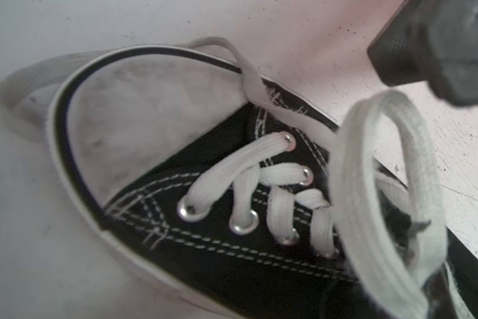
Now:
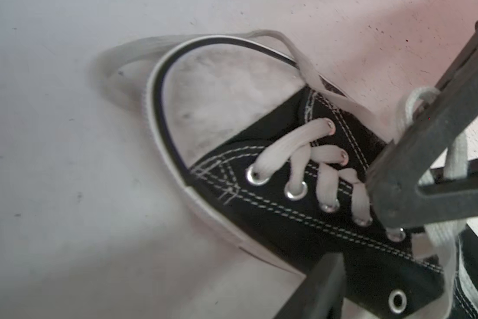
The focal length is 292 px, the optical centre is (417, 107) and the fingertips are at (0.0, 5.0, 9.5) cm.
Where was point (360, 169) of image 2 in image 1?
[326, 189]
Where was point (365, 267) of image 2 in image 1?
[333, 308]
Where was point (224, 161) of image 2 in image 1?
[147, 196]
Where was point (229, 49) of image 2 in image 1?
[158, 60]
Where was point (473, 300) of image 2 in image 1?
out of view
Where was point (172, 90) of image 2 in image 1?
[80, 113]
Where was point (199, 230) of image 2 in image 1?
[129, 282]
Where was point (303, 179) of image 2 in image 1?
[251, 208]
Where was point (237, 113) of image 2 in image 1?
[166, 135]
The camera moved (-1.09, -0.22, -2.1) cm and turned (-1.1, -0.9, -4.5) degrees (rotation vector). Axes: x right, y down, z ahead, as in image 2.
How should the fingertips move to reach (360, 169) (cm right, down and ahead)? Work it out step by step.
Match in image 1: (326, 189)
Lens distortion: small
Without the rotation = (326, 189) rotated by (1.1, 0.9, 4.5) degrees = (326, 175)
Disparity in x = 326 - 360 = -34 px
Pixels from centre = 326 - 417 = -91 px
Depth = (focal length · move right - pixels from centre · move ahead) / disparity = (292 · (-1.09) - (-91) · (-2.1)) / (-34) = (-318.28 - 191.1) / (-34) = -509.38 / (-34) = 15.0 cm
Right of the camera ≈ -2.9 cm
Down from the camera ≈ 3.0 cm
Offset = (right, down, depth) - fingertips = (-2.9, 3.0, 15.0) - (0.0, 5.0, 9.5) = (-2.9, -2.0, 5.5) cm
Between the fingers? no
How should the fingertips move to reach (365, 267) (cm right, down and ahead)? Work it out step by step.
Match in image 1: (333, 308)
Lens distortion: small
Without the rotation = (333, 308) rotated by (1.1, 0.9, 4.5) degrees = (324, 292)
Disparity in x = 324 - 365 = -41 px
Pixels from centre = 324 - 417 = -93 px
Depth = (focal length · move right - pixels from centre · move ahead) / disparity = (292 · (-1.09) - (-93) · (-2.1)) / (-41) = (-318.28 - 195.3) / (-41) = -513.58 / (-41) = 12.5 cm
Right of the camera ≈ -2.2 cm
Down from the camera ≈ 6.4 cm
Offset = (right, down, depth) - fingertips = (-2.2, 6.4, 12.5) - (0.0, 5.0, 9.5) = (-2.2, 1.4, 3.0) cm
Between the fingers? no
